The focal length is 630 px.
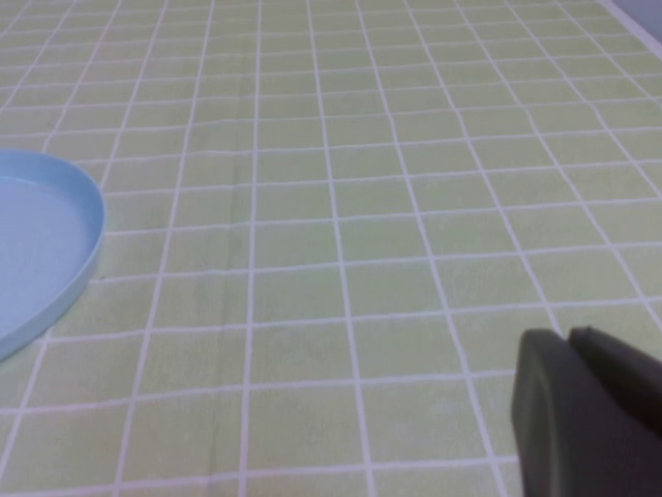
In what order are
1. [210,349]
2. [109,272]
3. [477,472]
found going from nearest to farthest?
1. [477,472]
2. [210,349]
3. [109,272]

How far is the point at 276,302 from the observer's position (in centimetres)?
33.3

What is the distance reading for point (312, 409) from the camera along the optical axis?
282 mm

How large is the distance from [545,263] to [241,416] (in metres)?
0.188

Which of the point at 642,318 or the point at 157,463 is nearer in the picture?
the point at 157,463

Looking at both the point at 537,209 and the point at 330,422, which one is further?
the point at 537,209

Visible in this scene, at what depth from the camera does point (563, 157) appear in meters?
0.431

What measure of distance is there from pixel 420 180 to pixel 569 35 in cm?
27.8

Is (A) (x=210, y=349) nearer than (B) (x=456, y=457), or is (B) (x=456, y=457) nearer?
(B) (x=456, y=457)

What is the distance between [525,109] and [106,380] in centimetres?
36.0

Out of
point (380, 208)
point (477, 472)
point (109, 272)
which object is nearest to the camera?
point (477, 472)

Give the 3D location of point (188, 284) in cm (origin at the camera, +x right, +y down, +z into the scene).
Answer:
(-7.7, 1.2, 34.6)

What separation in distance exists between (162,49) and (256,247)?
31.2 cm

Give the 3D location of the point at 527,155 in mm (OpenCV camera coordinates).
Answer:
(136, -73, 434)

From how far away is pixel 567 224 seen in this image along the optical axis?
378 mm

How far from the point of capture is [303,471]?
0.259 meters

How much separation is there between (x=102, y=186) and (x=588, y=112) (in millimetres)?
356

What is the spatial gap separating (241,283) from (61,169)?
156 millimetres

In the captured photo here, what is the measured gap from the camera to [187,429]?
0.905 ft

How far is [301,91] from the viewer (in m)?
0.516

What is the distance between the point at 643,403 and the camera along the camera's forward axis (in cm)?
8.9

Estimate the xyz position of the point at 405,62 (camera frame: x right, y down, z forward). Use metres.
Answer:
(0.067, -0.174, 0.551)

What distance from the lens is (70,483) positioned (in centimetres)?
25.8
